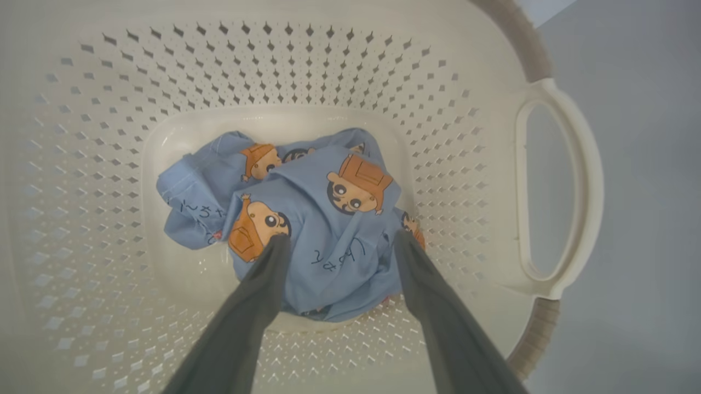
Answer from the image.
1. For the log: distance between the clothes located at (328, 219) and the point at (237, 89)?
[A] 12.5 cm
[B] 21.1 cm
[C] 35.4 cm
[A] 12.5 cm
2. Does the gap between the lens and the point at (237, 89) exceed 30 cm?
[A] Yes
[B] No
[B] No
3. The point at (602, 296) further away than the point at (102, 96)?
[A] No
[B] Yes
[B] Yes
